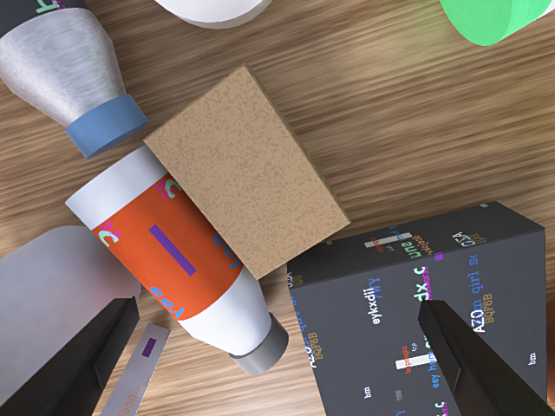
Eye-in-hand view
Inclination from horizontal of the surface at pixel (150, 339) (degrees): 90°
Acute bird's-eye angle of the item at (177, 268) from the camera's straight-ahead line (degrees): 35°
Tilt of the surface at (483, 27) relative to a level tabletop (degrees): 90°
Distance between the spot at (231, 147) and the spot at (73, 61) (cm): 6 cm
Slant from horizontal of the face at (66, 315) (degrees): 88°
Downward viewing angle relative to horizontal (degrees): 70°
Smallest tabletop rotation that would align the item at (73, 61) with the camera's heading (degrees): 30°
